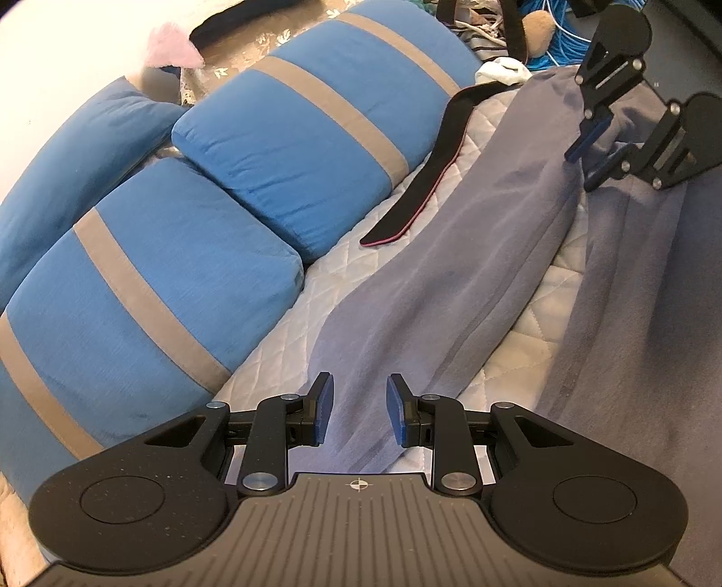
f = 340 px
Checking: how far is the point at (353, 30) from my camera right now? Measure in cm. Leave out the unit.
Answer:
46.0
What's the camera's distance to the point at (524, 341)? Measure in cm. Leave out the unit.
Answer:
18.6
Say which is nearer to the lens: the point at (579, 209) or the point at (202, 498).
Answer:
point at (202, 498)
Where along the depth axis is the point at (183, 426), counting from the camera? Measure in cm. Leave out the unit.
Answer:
8.1
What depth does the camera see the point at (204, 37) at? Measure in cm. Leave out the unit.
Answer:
42.1
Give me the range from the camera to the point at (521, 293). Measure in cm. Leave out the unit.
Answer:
20.0
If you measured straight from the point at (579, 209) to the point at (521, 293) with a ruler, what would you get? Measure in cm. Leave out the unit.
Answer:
9.9
